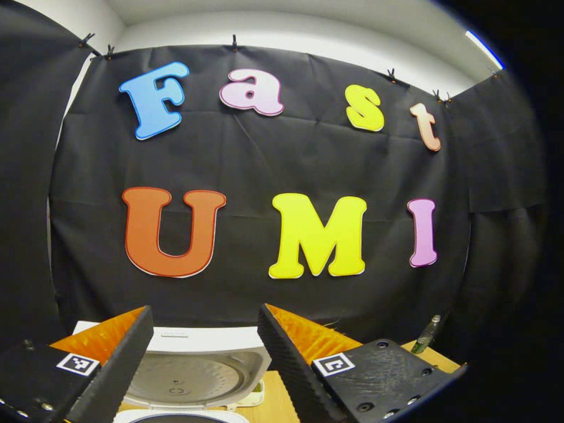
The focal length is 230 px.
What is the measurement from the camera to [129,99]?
56.8 centimetres

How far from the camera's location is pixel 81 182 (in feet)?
1.565

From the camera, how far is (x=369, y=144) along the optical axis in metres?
0.759

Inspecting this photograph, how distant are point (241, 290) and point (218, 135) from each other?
52.4 cm

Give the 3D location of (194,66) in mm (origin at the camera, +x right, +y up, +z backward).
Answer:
(-274, 611, -639)

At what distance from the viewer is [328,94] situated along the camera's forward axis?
0.740m

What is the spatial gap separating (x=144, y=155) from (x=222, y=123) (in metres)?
0.269

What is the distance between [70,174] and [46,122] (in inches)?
9.07

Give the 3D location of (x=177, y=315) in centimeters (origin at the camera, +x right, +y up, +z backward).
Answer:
(-26.9, -34.1, -53.1)

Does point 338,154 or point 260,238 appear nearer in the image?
point 260,238

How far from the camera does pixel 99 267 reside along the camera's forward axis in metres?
0.481

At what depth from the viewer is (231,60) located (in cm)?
67.4

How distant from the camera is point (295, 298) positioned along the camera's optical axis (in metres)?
0.652

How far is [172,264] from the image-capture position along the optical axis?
1.797 ft

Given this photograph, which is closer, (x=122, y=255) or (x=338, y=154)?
(x=122, y=255)

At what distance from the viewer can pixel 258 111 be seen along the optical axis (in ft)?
2.222

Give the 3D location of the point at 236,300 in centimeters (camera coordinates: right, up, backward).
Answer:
(-11.3, -28.4, -59.0)

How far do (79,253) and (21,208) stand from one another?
243 mm

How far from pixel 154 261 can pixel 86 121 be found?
0.591m

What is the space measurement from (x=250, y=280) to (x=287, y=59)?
35.85 inches
